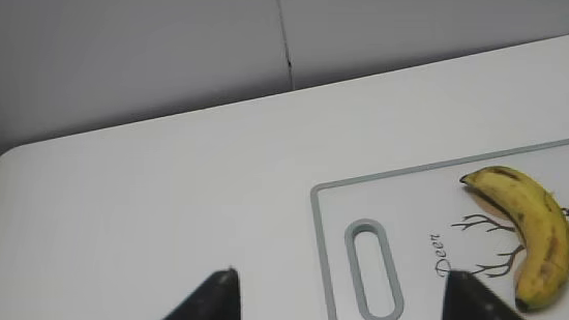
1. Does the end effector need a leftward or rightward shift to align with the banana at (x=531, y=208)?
right
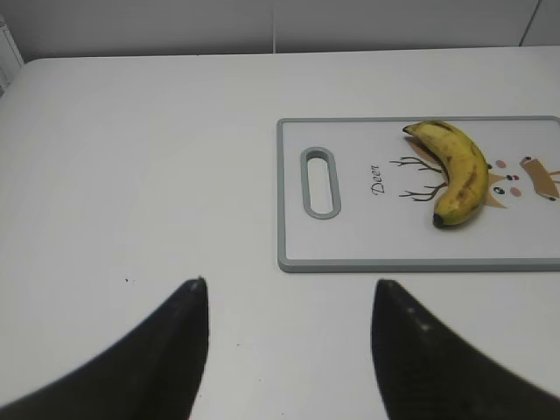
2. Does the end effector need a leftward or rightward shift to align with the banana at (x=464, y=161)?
right
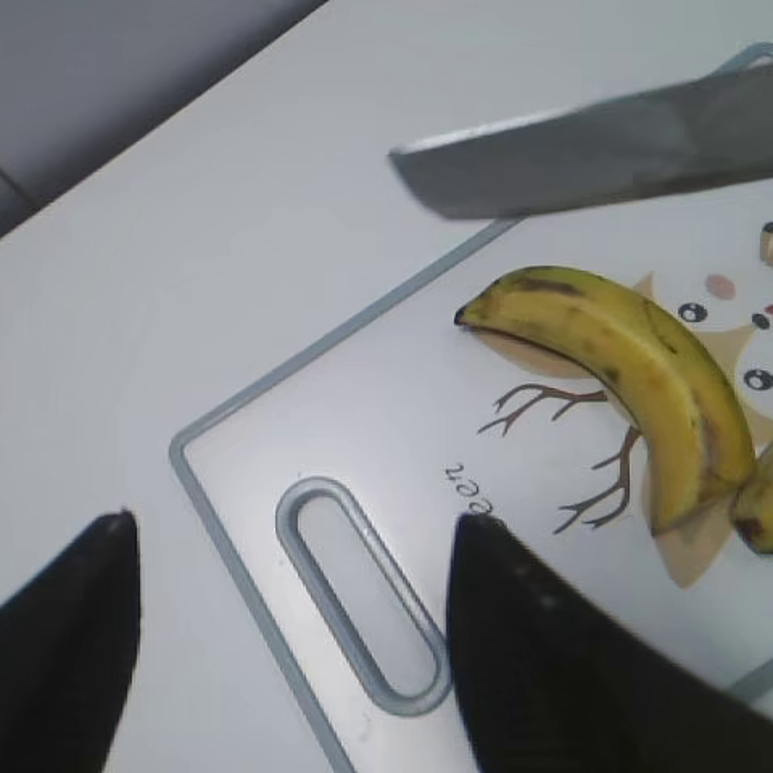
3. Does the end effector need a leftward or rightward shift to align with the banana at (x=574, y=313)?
right
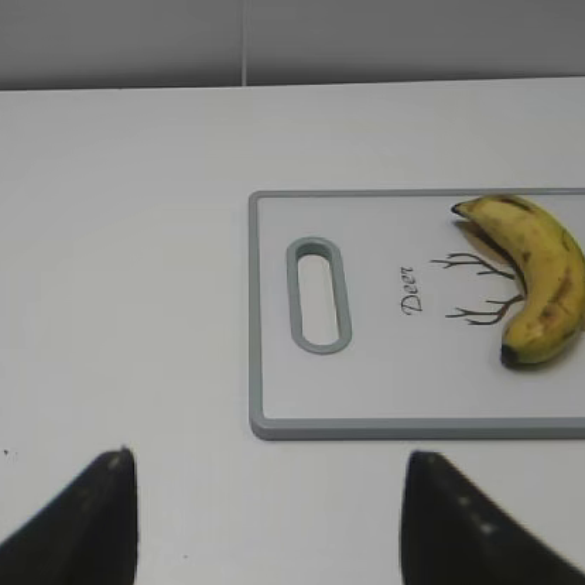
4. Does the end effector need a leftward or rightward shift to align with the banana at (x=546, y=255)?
right
